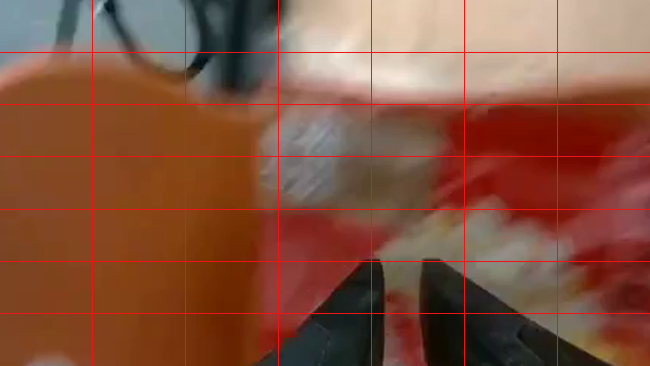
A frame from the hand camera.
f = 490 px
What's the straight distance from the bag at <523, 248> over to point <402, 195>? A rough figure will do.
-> 4 cm.
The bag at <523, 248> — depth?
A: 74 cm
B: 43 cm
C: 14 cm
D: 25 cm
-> C
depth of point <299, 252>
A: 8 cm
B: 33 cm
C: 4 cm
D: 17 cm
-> D
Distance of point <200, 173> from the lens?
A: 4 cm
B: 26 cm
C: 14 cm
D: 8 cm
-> C
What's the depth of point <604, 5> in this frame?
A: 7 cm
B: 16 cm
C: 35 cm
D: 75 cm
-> B
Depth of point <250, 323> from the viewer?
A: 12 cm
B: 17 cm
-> B
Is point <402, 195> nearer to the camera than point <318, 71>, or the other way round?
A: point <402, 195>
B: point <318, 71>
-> A
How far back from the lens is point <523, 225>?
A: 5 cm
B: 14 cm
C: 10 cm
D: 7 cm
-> B
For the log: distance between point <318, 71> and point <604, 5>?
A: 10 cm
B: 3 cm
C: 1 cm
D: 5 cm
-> A
